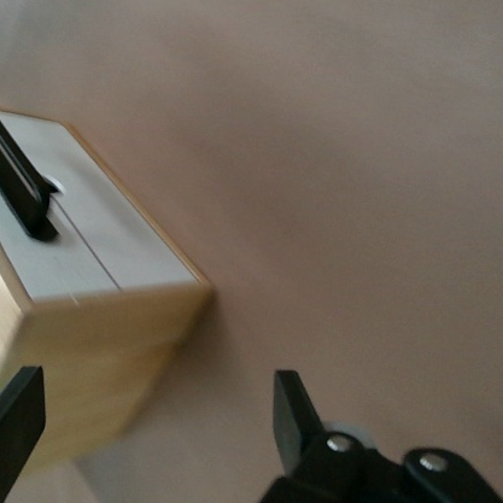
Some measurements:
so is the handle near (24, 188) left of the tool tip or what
Yep
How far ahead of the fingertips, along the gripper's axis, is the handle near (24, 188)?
About 24.6 centimeters
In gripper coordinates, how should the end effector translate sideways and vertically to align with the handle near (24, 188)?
Left: 13.1 centimeters, then up: 5.5 centimeters
